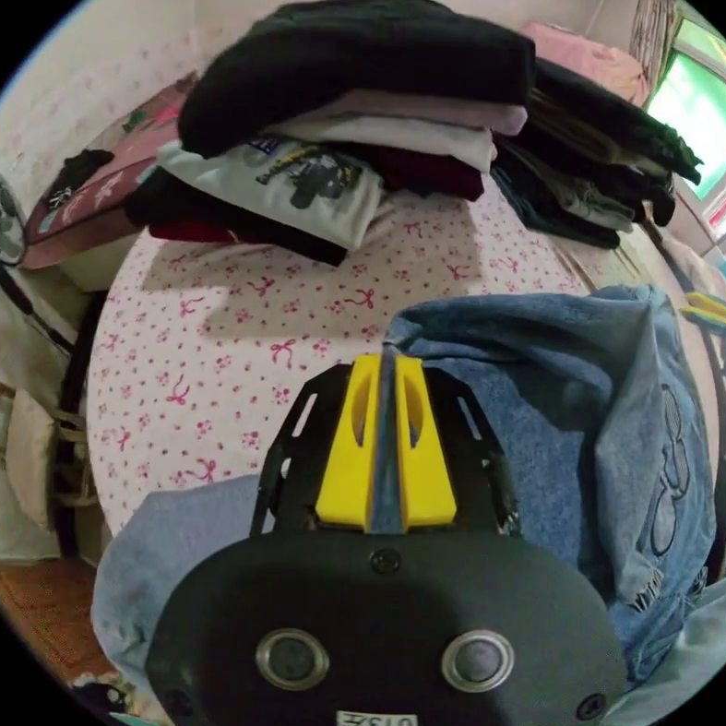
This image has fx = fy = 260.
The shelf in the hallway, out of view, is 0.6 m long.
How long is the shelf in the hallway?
0.6 m
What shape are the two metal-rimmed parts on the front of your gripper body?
round
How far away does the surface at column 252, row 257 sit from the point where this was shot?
~27.3 cm
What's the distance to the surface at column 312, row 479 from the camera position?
~7.0 cm
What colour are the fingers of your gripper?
The gripper fingers are yellow.
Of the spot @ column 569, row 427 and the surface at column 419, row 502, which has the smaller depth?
the surface at column 419, row 502
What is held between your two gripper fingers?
blue denim fabric
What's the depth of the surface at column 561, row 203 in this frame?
~28.1 cm
